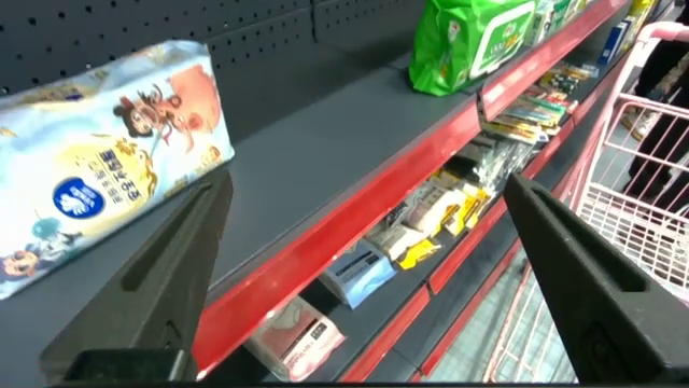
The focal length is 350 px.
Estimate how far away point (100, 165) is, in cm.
25.9
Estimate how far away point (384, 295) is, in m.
0.707
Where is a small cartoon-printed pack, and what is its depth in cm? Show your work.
Pixel: (113, 134)
Edge pixels: (71, 79), (121, 224)
Apparent size = sqrt((121 - 71)^2 + (224 - 79)^2) = 153 px
True size ≈ 11.9 cm
Distance from the camera = focal length * true size / apparent size = 350 * 11.9 / 153 = 27.2 cm
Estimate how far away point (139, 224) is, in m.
0.302
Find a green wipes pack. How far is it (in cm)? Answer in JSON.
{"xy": [472, 30], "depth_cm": 38.6}
